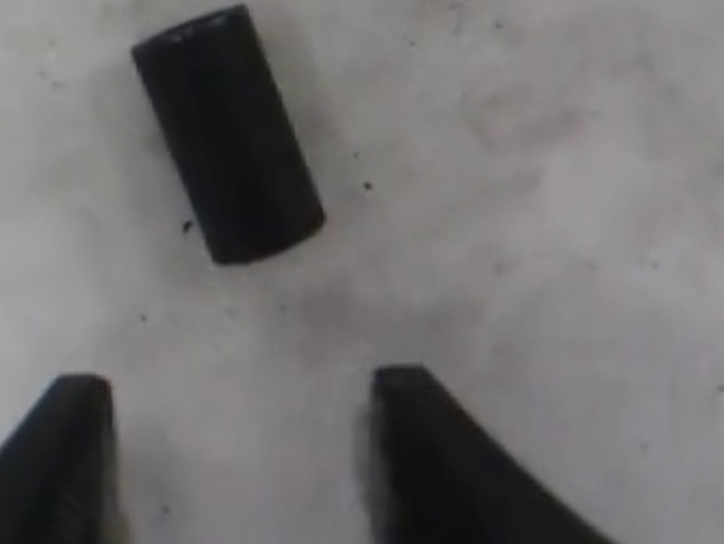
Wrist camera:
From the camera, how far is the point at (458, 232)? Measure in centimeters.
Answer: 17.0
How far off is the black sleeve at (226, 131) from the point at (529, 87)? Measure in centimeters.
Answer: 5.1
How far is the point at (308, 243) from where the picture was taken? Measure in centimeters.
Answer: 16.4
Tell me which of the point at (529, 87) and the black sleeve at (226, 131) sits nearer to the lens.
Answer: black sleeve at (226, 131)
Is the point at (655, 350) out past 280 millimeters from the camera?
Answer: no
